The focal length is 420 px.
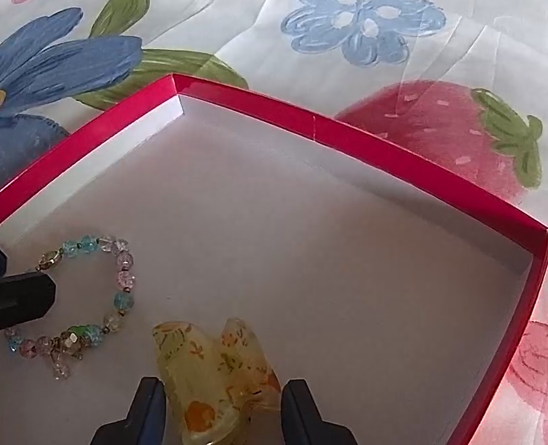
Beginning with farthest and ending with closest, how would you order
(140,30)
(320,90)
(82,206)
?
(140,30), (320,90), (82,206)

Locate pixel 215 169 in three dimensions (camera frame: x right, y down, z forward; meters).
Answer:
(-0.028, -0.026, 0.199)

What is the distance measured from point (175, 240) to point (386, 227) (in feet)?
0.289

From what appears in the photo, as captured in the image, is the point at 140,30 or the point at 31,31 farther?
the point at 31,31

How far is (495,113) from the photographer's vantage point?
8.08 inches

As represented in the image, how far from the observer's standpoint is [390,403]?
12.1 cm

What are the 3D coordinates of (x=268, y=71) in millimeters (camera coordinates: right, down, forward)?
(-1, -98, 257)

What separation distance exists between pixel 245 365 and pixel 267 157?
115 millimetres

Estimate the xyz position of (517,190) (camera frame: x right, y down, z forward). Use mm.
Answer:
(115, -19, 171)

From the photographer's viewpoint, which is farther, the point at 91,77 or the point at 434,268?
the point at 91,77

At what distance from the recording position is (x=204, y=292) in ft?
0.504

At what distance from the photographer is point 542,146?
0.616 feet

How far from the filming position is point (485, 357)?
125mm

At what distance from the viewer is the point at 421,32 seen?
0.254 m

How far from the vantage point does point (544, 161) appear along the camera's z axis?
0.594 feet

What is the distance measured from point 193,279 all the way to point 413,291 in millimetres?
84

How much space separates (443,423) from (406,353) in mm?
28

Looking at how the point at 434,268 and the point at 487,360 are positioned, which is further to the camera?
the point at 434,268

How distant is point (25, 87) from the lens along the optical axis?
25.4cm

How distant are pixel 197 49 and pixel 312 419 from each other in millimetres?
250

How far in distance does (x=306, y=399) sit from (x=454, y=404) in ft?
0.176

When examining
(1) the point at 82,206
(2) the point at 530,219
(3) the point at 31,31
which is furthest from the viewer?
(3) the point at 31,31

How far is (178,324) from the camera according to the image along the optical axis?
0.120 meters
